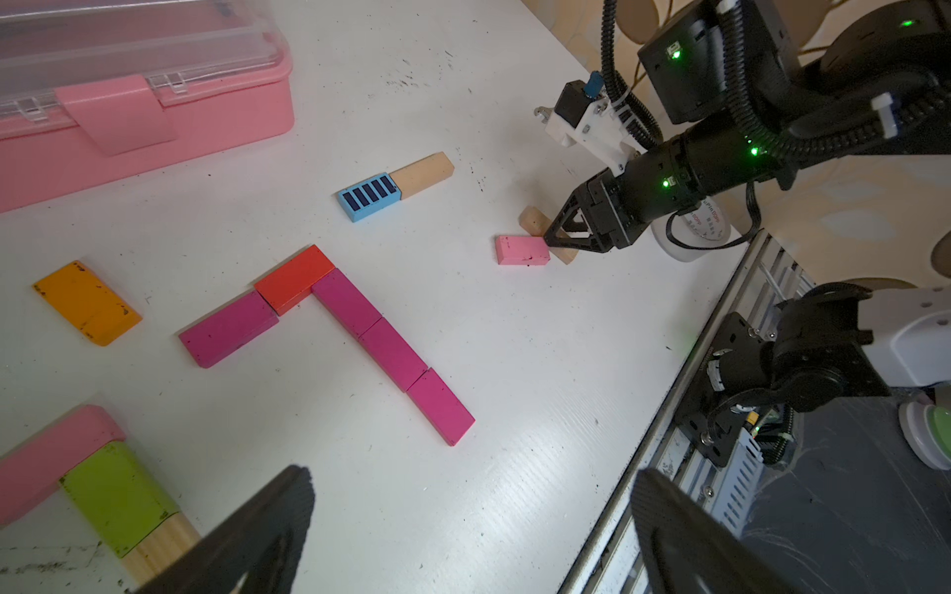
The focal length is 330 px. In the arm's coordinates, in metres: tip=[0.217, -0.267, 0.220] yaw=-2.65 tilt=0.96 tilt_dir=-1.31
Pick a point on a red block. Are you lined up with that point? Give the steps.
Red block: at (293, 277)
Going straight down, the gripper lands at: (396, 475)
Offset right in the picture ≈ -0.103 m
Offset up in the picture ≈ 0.142 m
Picture right, in the arm's axes = (cos(yaw), sin(yaw)) = (cos(-2.65), sin(-2.65)) = (-0.882, -0.472)
Picture up, in the arm's axes = (-sin(yaw), cos(yaw)) = (0.472, -0.882)
Move = offset right · picture right + offset up · picture up = -0.103 · (-0.882, -0.472) + 0.142 · (0.472, -0.882) = (0.158, -0.077) m
Target = tip + move = (0.217, -0.267) + (0.158, -0.077) = (0.375, -0.344) m
Length of the move = √(0.158² + (-0.077)²) = 0.176 m
Lined up (within 0.02 m)? 0.176 ≥ 0.02, so no
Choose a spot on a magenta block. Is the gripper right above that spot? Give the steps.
Magenta block: at (229, 329)
Going straight down, the gripper lands at: (396, 475)
Offset right in the picture ≈ -0.139 m
Offset up in the picture ≈ 0.096 m
Picture right, in the arm's axes = (cos(yaw), sin(yaw)) = (cos(-2.65), sin(-2.65)) = (-0.882, -0.472)
Picture up, in the arm's axes = (-sin(yaw), cos(yaw)) = (0.472, -0.882)
Move = offset right · picture right + offset up · picture up = -0.139 · (-0.882, -0.472) + 0.096 · (0.472, -0.882) = (0.168, -0.019) m
Target = tip + move = (0.217, -0.267) + (0.168, -0.019) = (0.385, -0.286) m
Length of the move = √(0.168² + (-0.019)²) = 0.169 m
Lined up (within 0.02 m)? 0.169 ≥ 0.02, so no
